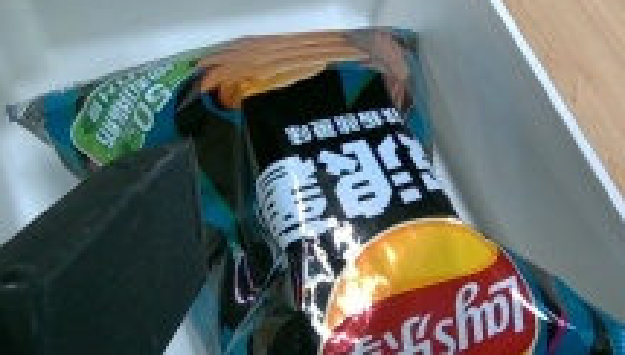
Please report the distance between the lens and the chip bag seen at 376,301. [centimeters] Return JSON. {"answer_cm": 14.5}
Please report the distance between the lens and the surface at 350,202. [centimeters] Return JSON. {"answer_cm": 15.3}
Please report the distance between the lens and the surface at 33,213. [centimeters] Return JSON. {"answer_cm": 25.4}
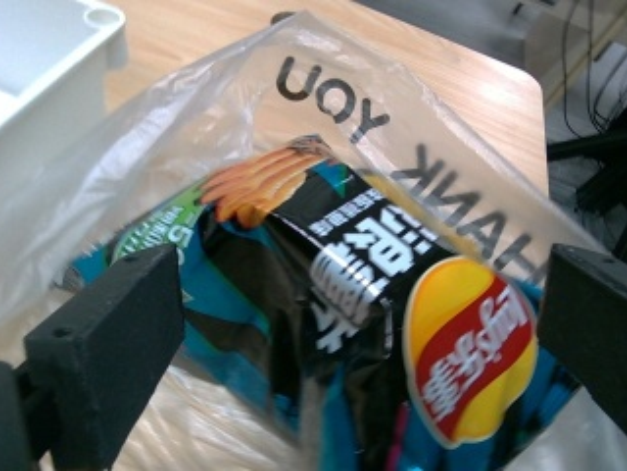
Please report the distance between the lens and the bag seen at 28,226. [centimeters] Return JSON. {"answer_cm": 16.2}
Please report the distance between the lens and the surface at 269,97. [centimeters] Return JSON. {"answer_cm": 27.4}
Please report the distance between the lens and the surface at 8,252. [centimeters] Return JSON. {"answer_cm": 15.7}
